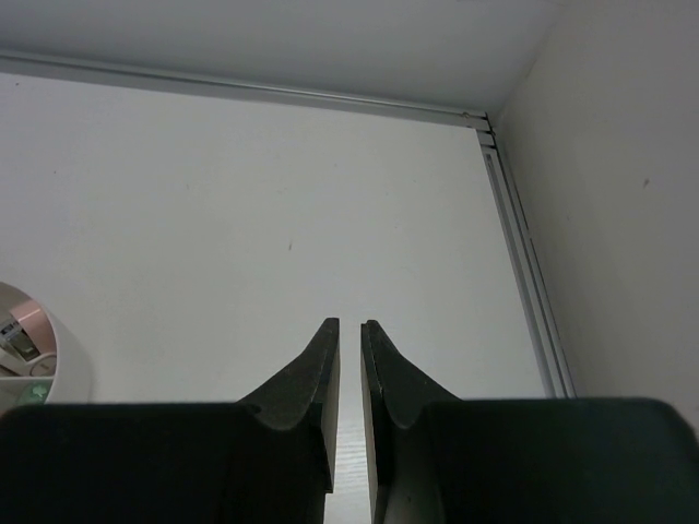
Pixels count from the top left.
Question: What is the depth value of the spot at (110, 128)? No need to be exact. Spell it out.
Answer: four hundred eighty-nine millimetres

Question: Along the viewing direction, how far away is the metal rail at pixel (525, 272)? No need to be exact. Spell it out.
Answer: five hundred thirty-six millimetres

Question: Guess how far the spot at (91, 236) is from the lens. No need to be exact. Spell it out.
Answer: four hundred twenty-six millimetres

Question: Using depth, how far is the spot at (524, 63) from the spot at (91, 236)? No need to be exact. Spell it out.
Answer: six hundred four millimetres

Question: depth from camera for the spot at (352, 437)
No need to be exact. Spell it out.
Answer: three hundred ninety-four millimetres

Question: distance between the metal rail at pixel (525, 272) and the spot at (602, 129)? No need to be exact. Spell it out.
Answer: one hundred eighty-five millimetres

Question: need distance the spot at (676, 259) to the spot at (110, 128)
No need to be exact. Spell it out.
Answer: six hundred ten millimetres

